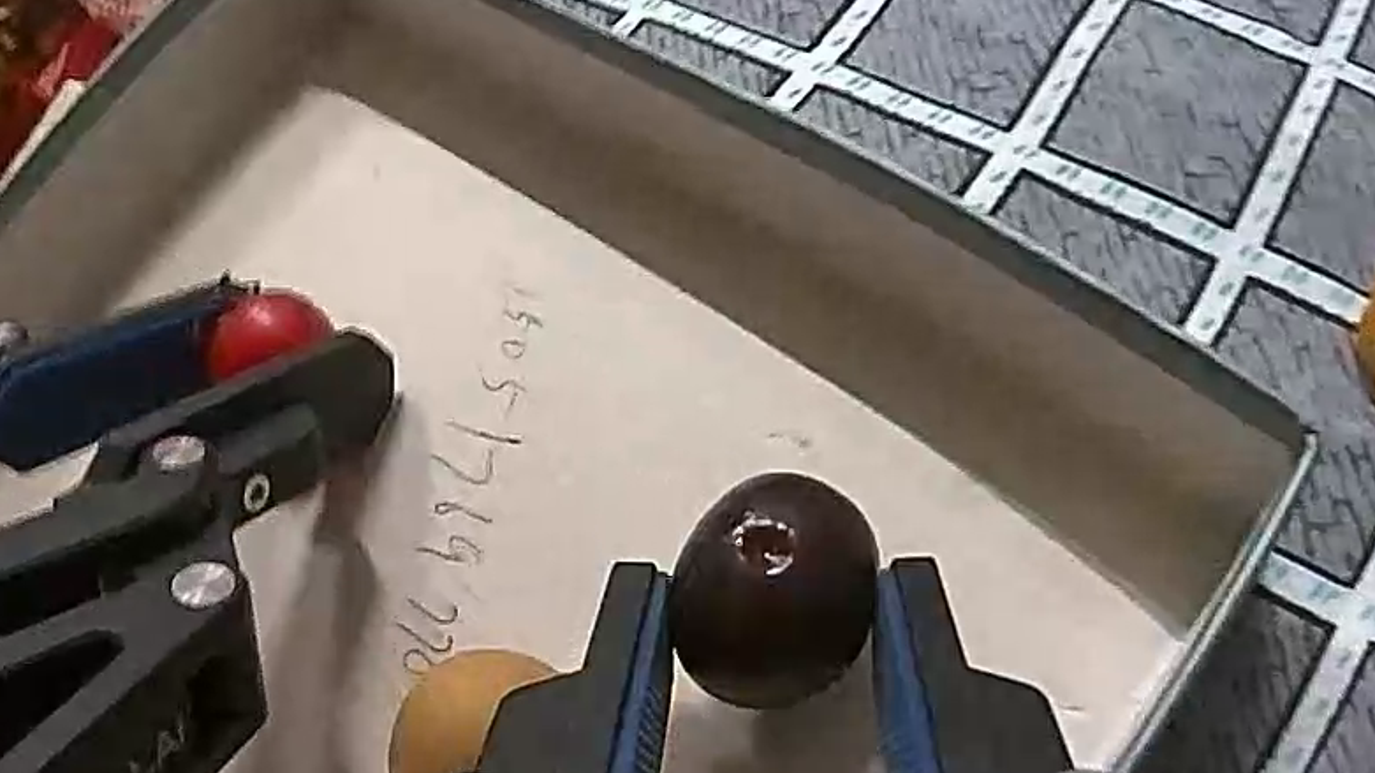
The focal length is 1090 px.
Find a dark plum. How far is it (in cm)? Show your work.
Position in the image: (777, 590)
Edges: (751, 708), (797, 474)
Size in pixels = √((797 − 751)² + (708 − 474)²) = 238 px
Physical size ≈ 2.7 cm
Depth = focal length × physical size / size in pixels = 1090 × 2.7 / 238 = 12.4 cm
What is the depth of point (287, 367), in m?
0.14
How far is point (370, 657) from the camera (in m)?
0.15
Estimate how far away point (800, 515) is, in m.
0.12
